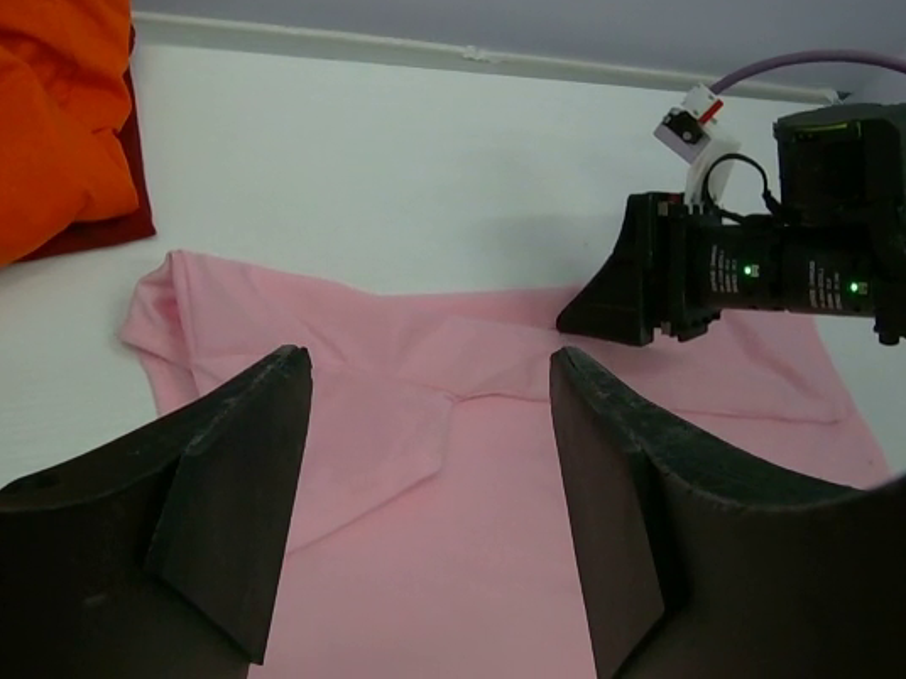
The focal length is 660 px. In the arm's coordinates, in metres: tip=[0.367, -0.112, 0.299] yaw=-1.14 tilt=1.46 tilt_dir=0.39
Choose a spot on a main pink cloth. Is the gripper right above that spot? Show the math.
Main pink cloth: at (431, 570)
Going straight down, the gripper lands at: (280, 560)
Gap right in the picture ≈ 0.091 m
Gap up in the picture ≈ 0.000 m
Picture right, in the arm's axes = (cos(yaw), sin(yaw)) = (cos(-1.14), sin(-1.14)) = (0.418, -0.909)
Picture up, in the arm's axes = (-sin(yaw), cos(yaw)) = (0.909, 0.418)
Move = gap right × picture right + gap up × picture up = 0.091 × (0.418, -0.909) + 0.000 × (0.909, 0.418) = (0.038, -0.083) m
New position = tip + move = (0.367, -0.112) + (0.038, -0.083) = (0.405, -0.195) m
Distance to move = √(0.038² + (-0.083)²) = 0.091 m
Lined up (within 0.02 m)? 0.091 ≥ 0.02, so no
